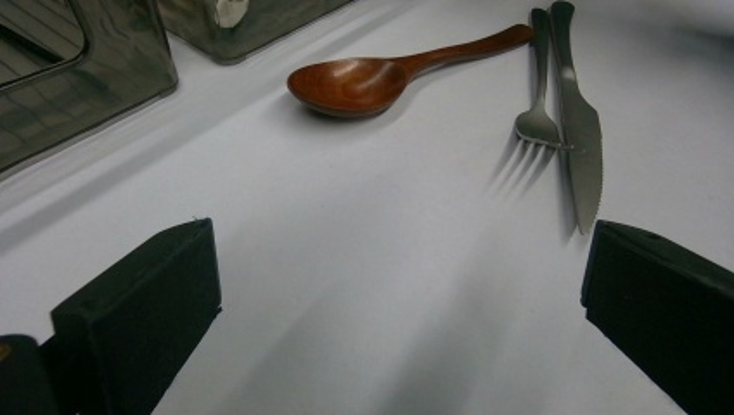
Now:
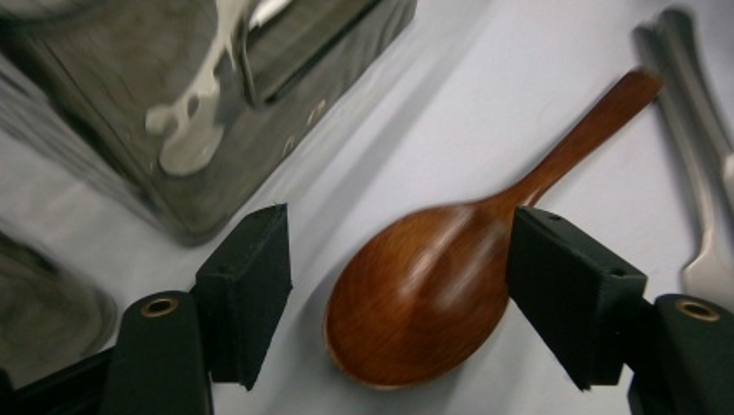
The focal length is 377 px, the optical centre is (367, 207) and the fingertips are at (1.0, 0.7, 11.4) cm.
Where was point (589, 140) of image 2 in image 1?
[472, 48]
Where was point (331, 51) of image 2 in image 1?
out of view
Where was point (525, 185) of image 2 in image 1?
[422, 56]
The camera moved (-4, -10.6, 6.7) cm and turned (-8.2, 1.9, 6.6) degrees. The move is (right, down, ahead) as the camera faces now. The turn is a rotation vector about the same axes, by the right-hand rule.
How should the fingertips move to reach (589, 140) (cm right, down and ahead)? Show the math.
In image 1: (472, 48)
Lens distortion: small
Without the rotation = (472, 48) rotated by (8.2, -1.9, -6.6) degrees = (443, -30)
Disparity in y = -30 − 140 = -170 px
Pixels from centre = -30 − 207 = -237 px
Depth = (focal length × move down − pixels from centre × move ahead) ÷ disparity = (377 × (-10.6) − (-237) × 6.7) ÷ (-170) = (-3996.2 − (-1587.9)) ÷ (-170) = -2408.3 ÷ (-170) = 14.2 cm
Right of the camera = (x − centre x) × depth ÷ focal length = (589 − 367) × 14.2 ÷ 377 = 8.4 cm
Down from the camera = (y − centre y) × depth ÷ focal length = (140 − 207) × 14.2 ÷ 377 = -2.5 cm
Offset = (right, down, depth) − fingertips = (8.4, -2.5, 14.2) − (1.0, 0.7, 11.4) = (7.4, -3.2, 2.8) cm
Between the fingers? no
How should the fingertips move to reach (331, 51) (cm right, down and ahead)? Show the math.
In image 1: out of view, so can't triangulate
Estimated depth ≈ 12.4 cm
Right of the camera = (x − centre x) × depth ÷ focal length = (331 − 367) × 12.4 ÷ 377 = -1.2 cm
Down from the camera = (y − centre y) × depth ÷ focal length = (51 − 207) × 12.4 ÷ 377 = -5.1 cm
Offset = (right, down, depth) − fingertips = (-1.2, -5.1, 12.4) − (1.0, 0.7, 11.4) = (-2.2, -5.8, 1.0) cm
Between the fingers? no
